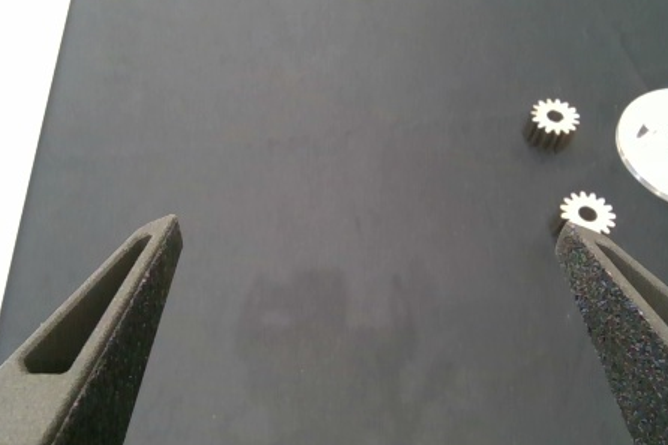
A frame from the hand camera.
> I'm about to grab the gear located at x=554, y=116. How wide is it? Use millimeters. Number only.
40
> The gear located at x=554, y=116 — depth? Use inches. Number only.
17.0
